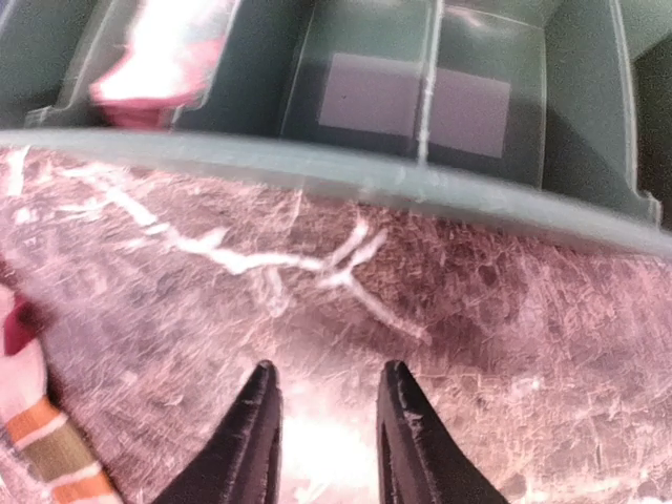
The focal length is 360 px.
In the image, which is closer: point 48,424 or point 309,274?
point 309,274

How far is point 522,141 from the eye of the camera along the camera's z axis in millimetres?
140

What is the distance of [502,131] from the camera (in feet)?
0.464

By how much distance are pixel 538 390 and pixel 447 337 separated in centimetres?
5.2

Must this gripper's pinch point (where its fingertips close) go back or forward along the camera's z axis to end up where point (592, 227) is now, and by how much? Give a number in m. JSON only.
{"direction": "back", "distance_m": 0.022}

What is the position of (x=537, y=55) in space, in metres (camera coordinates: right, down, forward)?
(0.105, -0.098, 0.139)

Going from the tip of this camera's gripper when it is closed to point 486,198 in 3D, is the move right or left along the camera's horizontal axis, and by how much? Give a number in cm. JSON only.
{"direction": "right", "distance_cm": 2.9}

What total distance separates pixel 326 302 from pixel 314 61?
0.113 m

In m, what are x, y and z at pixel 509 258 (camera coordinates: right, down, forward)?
(0.078, 0.002, 0.139)

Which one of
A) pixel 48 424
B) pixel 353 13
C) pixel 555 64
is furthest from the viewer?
pixel 48 424

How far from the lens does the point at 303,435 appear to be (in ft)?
0.491

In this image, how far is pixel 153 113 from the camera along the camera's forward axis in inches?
4.01

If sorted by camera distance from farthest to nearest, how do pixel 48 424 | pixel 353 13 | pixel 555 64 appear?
1. pixel 48 424
2. pixel 353 13
3. pixel 555 64

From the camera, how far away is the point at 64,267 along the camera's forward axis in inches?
6.85

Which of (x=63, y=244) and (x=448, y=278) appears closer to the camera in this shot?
(x=448, y=278)

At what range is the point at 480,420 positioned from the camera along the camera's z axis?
0.453ft

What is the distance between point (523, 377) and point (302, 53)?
182 mm

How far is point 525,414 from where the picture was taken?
5.31 inches

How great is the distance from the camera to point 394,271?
147 mm

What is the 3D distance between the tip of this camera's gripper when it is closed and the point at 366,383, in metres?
0.073

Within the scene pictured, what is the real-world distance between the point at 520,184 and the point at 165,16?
0.155 metres

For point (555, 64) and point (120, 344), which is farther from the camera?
point (120, 344)

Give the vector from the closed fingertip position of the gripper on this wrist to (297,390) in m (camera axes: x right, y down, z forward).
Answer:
(-0.013, 0.030, 0.070)

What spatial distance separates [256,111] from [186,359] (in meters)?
0.117

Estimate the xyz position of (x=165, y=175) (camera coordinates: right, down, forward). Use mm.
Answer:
(-80, -38, 164)

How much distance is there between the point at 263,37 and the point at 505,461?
211mm

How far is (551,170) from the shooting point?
0.131 meters
